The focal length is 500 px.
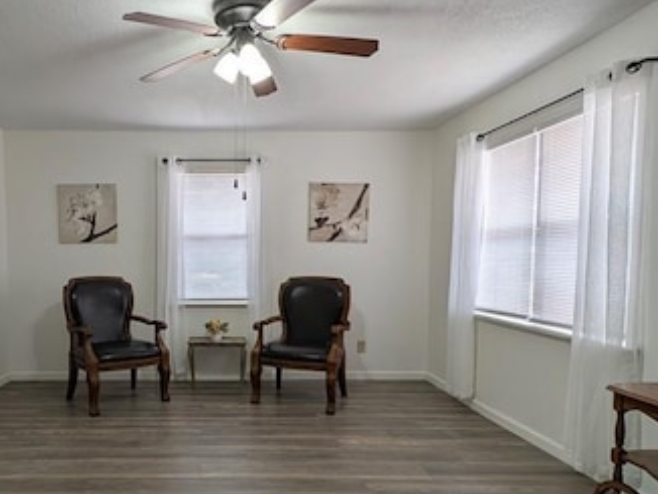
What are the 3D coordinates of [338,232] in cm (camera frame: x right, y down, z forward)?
(2, -11, 493)

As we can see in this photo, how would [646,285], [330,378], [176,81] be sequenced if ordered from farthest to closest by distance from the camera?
[330,378]
[176,81]
[646,285]

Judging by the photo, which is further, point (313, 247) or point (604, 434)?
point (313, 247)

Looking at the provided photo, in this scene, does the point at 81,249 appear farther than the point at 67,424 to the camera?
Yes

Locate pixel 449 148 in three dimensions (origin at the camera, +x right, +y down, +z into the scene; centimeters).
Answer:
(97, -84, 485)

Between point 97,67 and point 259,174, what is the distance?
1974 millimetres

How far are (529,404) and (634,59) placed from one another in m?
2.06

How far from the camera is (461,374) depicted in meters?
4.27

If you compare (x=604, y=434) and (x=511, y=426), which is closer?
(x=604, y=434)

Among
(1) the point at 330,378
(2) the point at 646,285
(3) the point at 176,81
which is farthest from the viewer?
(1) the point at 330,378

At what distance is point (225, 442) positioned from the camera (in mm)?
3021

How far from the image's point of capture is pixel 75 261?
4399 mm

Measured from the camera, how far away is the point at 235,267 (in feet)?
15.5

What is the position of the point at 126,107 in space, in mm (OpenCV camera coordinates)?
(-1621, -1087, 3742)

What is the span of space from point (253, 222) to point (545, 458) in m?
2.87

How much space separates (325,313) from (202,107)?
2063 millimetres

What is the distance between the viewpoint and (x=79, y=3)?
7.08 ft

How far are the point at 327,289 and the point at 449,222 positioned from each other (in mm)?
1192

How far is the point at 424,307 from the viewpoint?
5101 millimetres

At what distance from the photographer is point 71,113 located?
3819 mm

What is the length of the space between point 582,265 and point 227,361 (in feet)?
9.81

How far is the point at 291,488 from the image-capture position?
246 cm

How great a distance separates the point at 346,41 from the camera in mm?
2292
